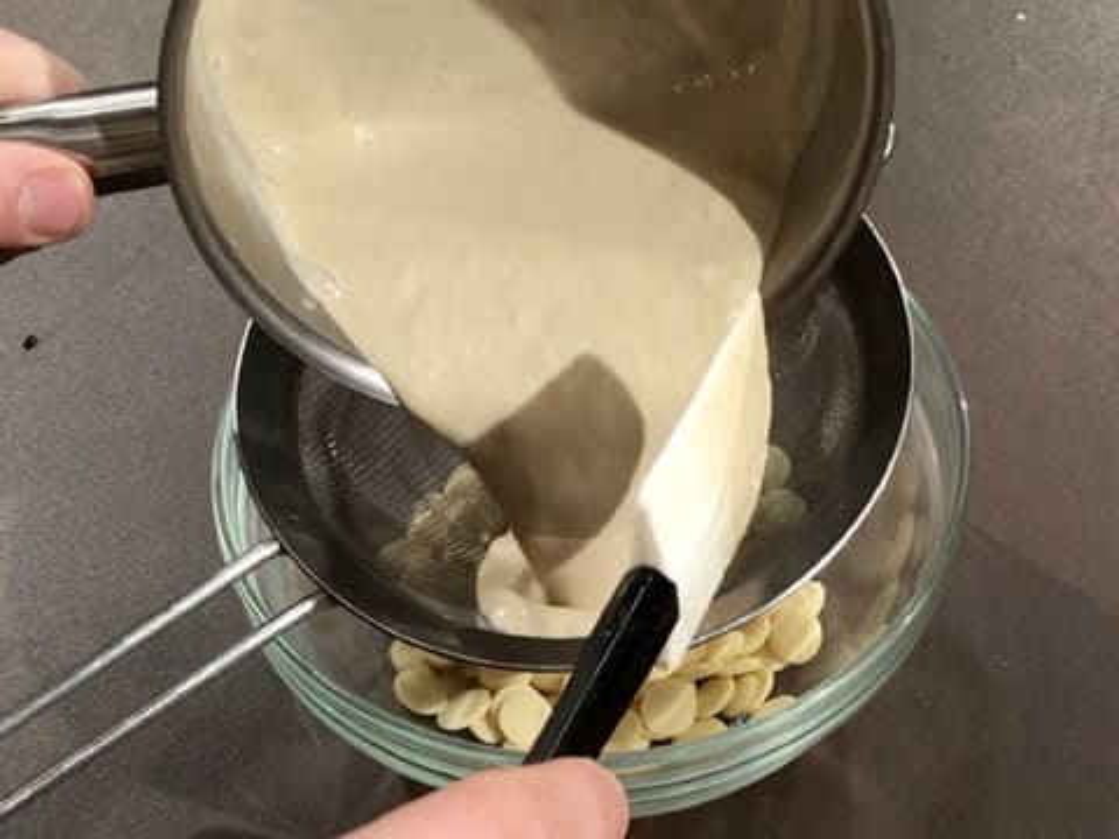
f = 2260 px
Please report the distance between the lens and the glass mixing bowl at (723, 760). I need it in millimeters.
621 mm
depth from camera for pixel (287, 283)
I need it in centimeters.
59.4 cm
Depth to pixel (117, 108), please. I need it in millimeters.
584 mm
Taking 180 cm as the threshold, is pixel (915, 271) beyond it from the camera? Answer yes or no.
no
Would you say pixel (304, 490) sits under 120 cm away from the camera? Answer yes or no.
yes
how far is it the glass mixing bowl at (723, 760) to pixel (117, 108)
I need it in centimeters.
23.9 cm
